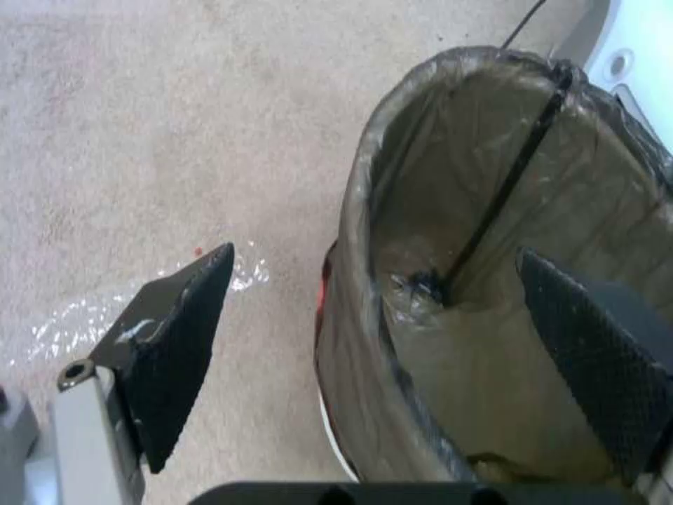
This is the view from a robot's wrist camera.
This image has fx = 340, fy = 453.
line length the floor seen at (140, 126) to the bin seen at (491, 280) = 43.7 centimetres
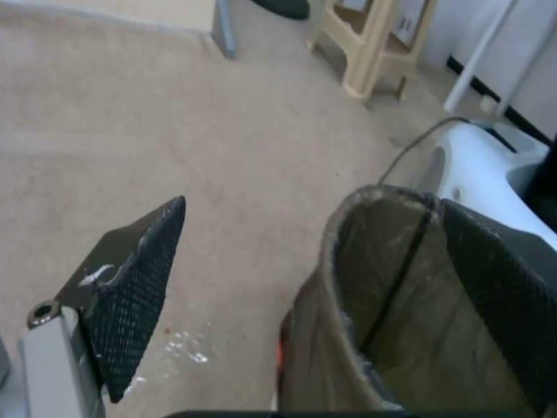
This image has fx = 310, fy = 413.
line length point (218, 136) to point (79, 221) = 34.7 centimetres
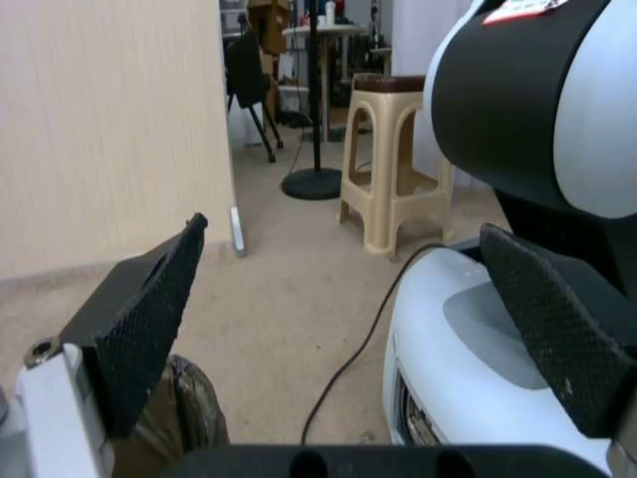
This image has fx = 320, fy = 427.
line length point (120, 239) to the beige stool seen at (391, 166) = 96.4 centimetres
